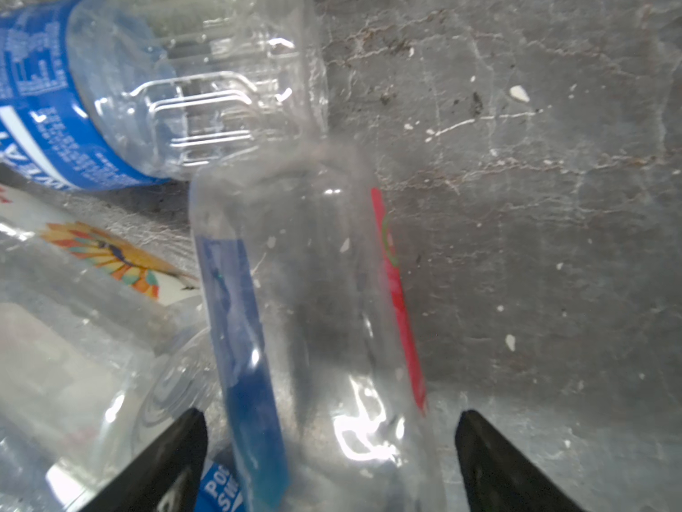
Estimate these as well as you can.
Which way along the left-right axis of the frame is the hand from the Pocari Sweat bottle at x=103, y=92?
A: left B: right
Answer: B: right
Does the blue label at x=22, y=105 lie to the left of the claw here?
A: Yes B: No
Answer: A: Yes
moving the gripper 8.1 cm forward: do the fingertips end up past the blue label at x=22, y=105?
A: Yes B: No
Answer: A: Yes
